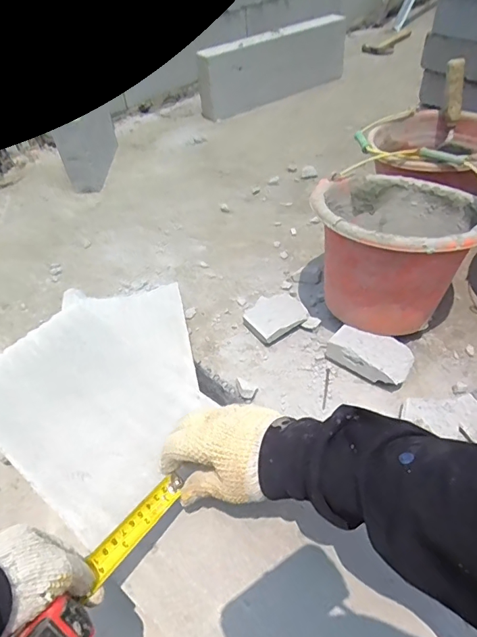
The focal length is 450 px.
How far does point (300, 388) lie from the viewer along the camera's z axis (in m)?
0.730

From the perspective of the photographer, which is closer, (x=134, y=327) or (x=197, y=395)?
(x=197, y=395)

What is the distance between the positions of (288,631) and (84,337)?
41.3cm

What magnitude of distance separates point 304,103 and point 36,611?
5.722 feet

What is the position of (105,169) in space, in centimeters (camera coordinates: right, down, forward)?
(-38.0, -42.4, 128.4)

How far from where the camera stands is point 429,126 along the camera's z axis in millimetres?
1020

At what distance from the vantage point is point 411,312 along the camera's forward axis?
2.328 feet

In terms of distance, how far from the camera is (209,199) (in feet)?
3.804

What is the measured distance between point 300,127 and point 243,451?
4.581ft

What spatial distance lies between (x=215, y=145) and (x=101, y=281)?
669 mm

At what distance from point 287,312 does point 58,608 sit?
0.602 m

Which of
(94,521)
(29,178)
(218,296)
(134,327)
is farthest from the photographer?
(29,178)

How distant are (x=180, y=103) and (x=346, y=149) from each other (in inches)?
26.82

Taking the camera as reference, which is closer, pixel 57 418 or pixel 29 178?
pixel 57 418

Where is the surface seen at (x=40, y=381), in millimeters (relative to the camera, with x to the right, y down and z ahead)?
(-248, 79, 565)

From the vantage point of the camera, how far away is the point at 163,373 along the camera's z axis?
1.825 feet

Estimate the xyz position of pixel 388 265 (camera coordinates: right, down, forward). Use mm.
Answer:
(213, -75, 638)

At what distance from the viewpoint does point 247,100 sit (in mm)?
1587

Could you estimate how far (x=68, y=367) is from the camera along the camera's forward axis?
576mm

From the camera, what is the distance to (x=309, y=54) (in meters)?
1.681

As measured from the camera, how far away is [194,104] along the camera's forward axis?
164.0cm

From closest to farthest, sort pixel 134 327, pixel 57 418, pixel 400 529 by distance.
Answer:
1. pixel 400 529
2. pixel 57 418
3. pixel 134 327

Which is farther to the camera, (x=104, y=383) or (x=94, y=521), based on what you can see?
(x=104, y=383)
